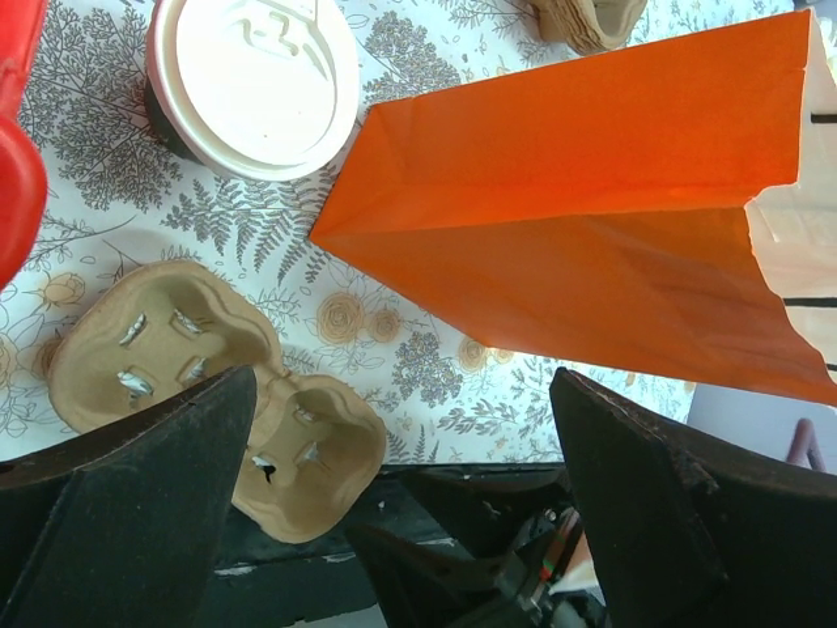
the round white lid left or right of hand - Left
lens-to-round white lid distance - 206 mm
